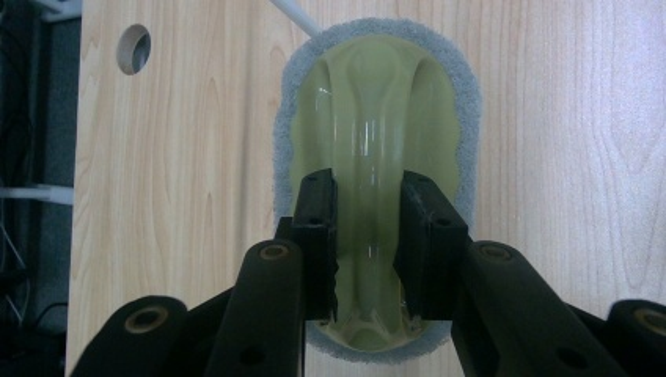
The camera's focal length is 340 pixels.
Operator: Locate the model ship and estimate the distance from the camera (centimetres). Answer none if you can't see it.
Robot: none
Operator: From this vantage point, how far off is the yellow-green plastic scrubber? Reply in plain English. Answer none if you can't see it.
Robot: 10 cm or so.
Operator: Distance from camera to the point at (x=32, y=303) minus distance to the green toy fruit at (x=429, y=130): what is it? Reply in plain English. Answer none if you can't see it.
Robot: none
